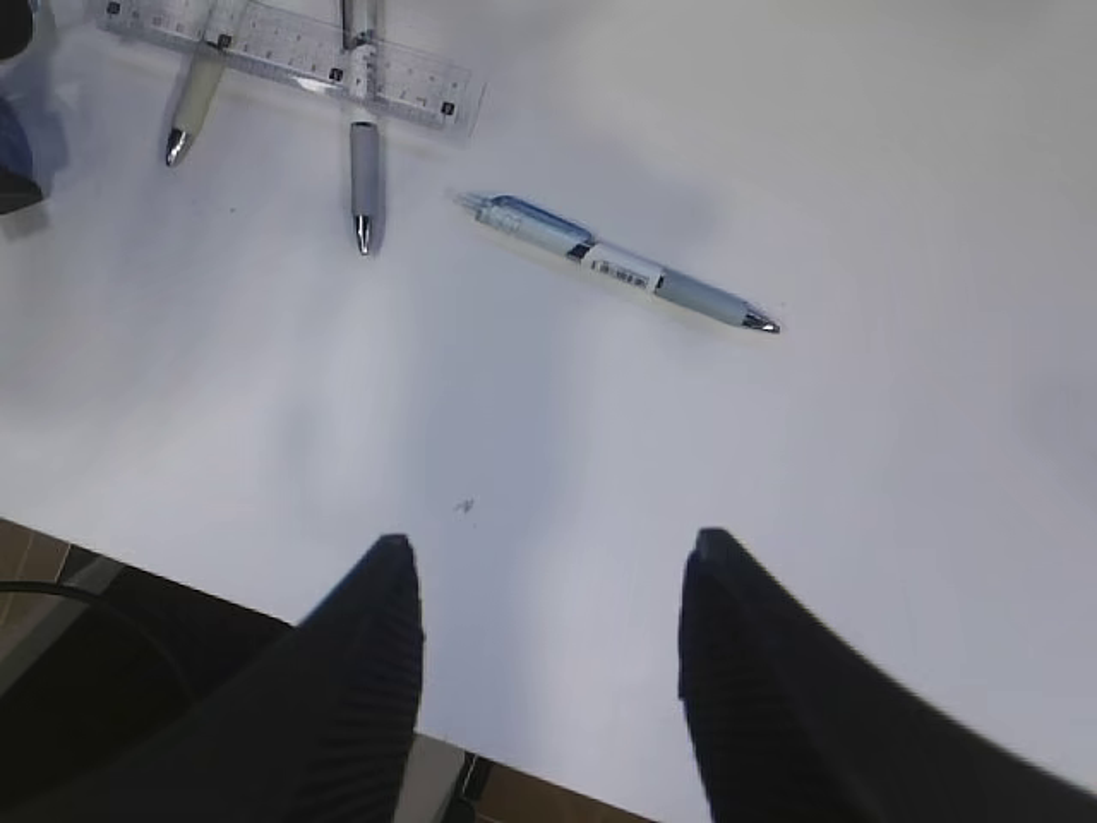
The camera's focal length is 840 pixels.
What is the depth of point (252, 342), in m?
0.368
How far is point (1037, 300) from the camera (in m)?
0.361
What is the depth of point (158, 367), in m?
0.368
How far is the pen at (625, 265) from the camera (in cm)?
36.4
